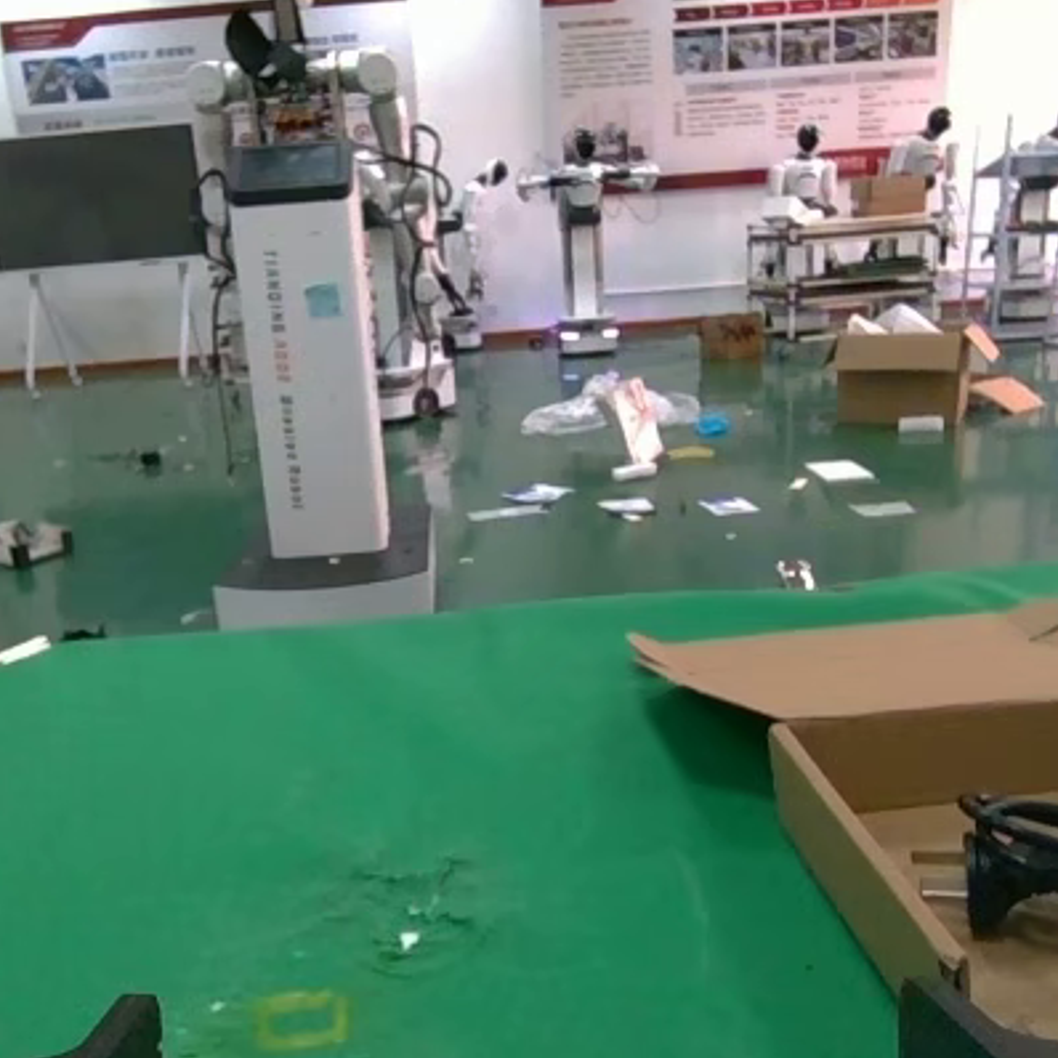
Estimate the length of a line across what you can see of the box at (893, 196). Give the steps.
Physical size ≈ 37.8 cm
Endpoints: (851, 196), (926, 196)
Size in the image = 926 - 851 = 75 px
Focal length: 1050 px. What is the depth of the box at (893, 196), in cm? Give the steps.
Distance = focal length * physical size / size in the image = 1050 * 37.8 / 75 = 529.2 cm
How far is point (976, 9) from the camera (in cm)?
577.2
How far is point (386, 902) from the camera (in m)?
0.476
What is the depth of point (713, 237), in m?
6.227
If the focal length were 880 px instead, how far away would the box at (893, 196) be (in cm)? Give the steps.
Distance = focal length * physical size / size in the image = 880 * 37.8 / 75 = 443.5 cm
